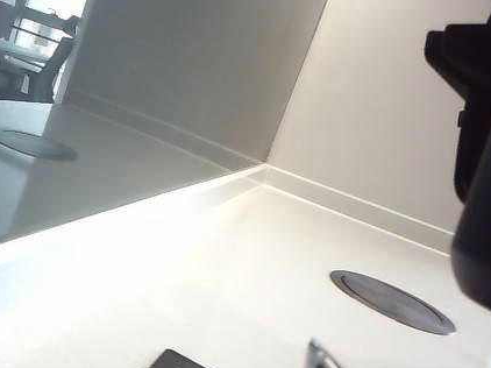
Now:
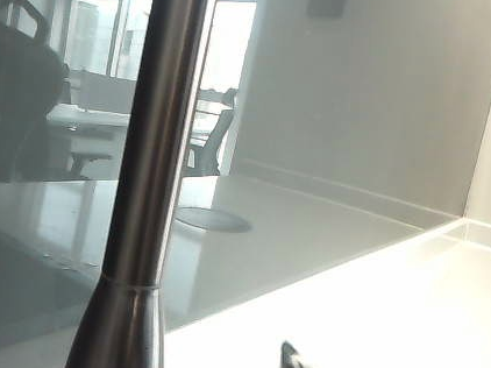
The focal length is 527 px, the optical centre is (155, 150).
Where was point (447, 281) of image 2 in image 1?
[243, 217]
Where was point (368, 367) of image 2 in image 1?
[163, 289]
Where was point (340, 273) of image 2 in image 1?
[152, 204]
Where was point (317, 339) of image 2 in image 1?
[121, 264]
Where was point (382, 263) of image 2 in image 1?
[191, 198]
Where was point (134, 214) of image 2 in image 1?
out of view
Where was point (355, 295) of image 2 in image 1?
[163, 225]
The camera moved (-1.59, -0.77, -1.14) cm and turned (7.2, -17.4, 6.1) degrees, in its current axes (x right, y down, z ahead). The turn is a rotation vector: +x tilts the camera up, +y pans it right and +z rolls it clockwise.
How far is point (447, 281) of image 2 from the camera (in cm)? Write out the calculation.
Same point in image 1: (243, 217)
Lens distortion: small
Without the rotation = (243, 217) rotated by (-7.2, 17.4, -6.1) degrees = (439, 277)
Disparity in x = 439 - 447 = -8 px, too small to triangulate
Estimated depth: about 84.5 cm
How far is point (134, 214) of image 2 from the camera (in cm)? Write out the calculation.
Same point in image 1: out of view, so can't triangulate
Estimated depth: about 19.4 cm
